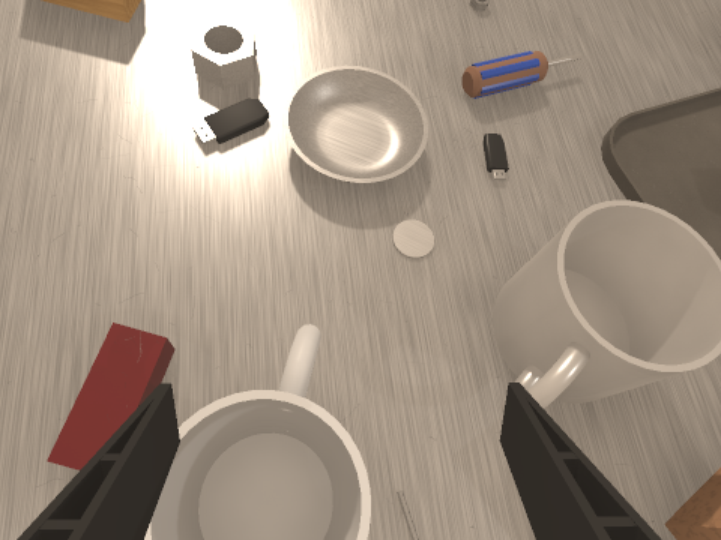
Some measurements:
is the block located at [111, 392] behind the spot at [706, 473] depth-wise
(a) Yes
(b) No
b
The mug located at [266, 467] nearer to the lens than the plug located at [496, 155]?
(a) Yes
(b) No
a
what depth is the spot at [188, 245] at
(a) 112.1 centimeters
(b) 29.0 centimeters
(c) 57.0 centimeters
b
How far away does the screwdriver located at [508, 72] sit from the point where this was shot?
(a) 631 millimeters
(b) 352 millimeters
b
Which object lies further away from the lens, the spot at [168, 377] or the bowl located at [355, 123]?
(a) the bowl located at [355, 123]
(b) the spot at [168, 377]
a
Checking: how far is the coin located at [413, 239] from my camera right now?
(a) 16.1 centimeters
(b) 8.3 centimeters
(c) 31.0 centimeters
c
